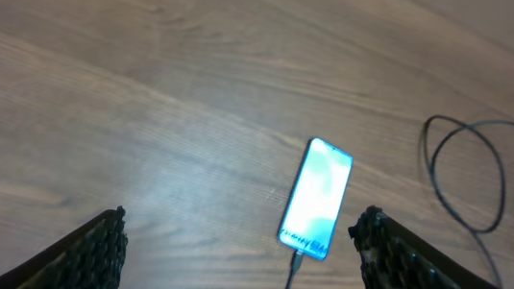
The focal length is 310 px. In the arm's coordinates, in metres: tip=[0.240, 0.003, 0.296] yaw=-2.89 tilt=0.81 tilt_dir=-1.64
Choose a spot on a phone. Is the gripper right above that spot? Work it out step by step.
Phone: at (308, 223)
Spot straight below the gripper: (147, 215)
Error right in the image ≈ 0.214 m
Error up in the image ≈ -0.008 m
Image right, in the arm's axes = (cos(yaw), sin(yaw)) = (cos(-2.89), sin(-2.89)) = (-0.969, -0.249)
Image up, in the arm's axes = (-sin(yaw), cos(yaw)) = (0.249, -0.969)
Move = error right × image right + error up × image up = 0.214 × (-0.969, -0.249) + (-0.008) × (0.249, -0.969) = (-0.209, -0.046) m
New position = tip + move = (0.240, 0.003) + (-0.209, -0.046) = (0.031, -0.043) m
Distance to move = √((-0.209)² + (-0.046)²) = 0.214 m
Lined up (within 0.02 m)? 0.214 ≥ 0.02, so no
